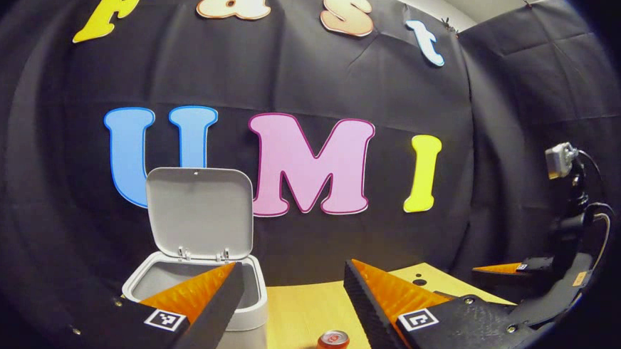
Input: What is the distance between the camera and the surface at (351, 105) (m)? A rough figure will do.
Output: approximately 0.65 metres
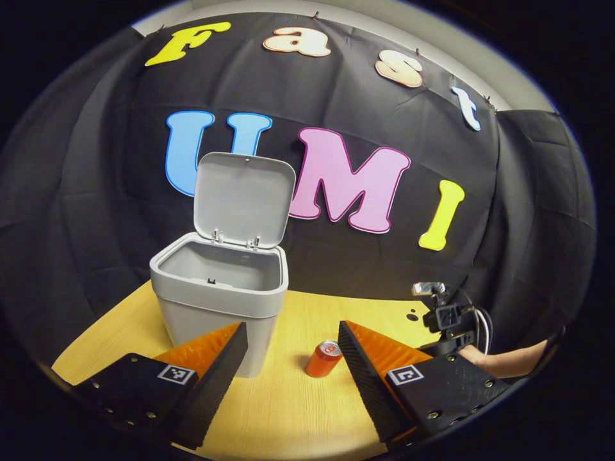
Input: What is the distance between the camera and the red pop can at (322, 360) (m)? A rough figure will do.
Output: approximately 0.34 metres
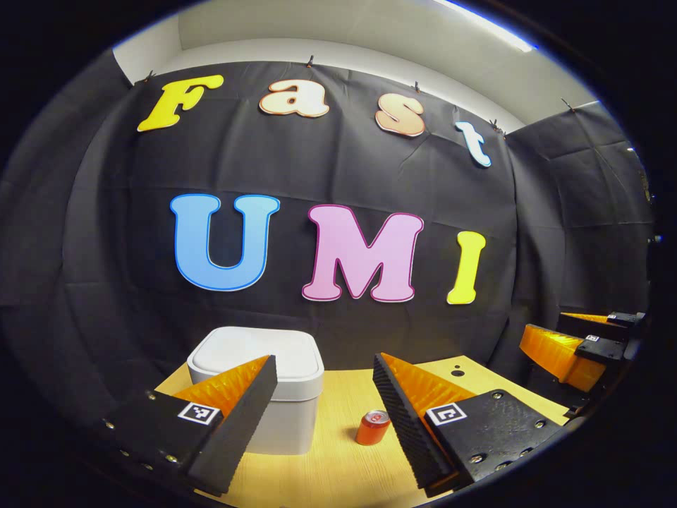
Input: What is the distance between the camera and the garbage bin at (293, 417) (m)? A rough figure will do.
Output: approximately 0.26 metres
